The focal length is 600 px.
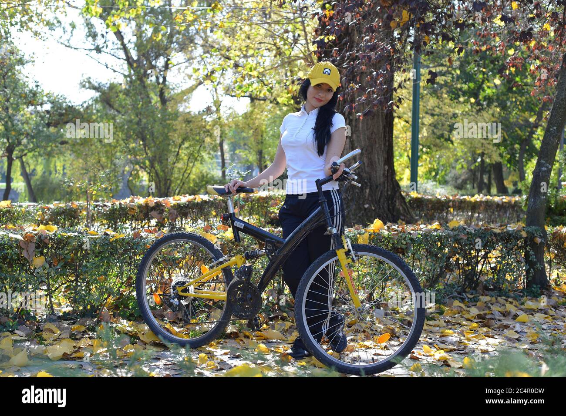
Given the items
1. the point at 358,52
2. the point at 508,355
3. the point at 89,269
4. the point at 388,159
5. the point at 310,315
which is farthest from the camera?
the point at 388,159

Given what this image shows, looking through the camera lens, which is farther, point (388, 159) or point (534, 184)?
point (388, 159)

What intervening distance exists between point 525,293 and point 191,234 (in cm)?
389

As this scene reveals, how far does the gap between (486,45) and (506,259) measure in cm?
370

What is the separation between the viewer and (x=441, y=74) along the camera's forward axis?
23.5 metres

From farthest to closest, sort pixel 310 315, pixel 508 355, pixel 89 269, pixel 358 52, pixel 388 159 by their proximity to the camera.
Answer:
pixel 388 159
pixel 358 52
pixel 89 269
pixel 310 315
pixel 508 355

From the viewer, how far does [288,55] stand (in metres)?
11.1

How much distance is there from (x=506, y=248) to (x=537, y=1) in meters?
3.06

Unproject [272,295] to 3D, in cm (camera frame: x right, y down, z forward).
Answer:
(-9, 77, 526)

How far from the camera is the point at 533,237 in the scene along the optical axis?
647cm

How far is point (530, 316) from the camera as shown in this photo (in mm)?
5629

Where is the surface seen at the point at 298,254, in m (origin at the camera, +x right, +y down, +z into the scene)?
(0.11, 0.32, 4.12)

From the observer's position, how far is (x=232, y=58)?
1098 cm

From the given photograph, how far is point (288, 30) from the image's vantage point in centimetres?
1044

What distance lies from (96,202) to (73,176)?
7798mm

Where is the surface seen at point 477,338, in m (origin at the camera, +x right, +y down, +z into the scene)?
(1.57, 1.06, 4.82)

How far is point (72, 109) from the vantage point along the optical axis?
27891 mm

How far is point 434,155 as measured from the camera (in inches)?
1256

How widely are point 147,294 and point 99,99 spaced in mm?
25817

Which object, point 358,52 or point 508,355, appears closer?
point 508,355

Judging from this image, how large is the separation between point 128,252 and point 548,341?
340cm

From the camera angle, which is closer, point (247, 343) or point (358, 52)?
point (247, 343)

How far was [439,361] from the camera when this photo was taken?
4066 millimetres
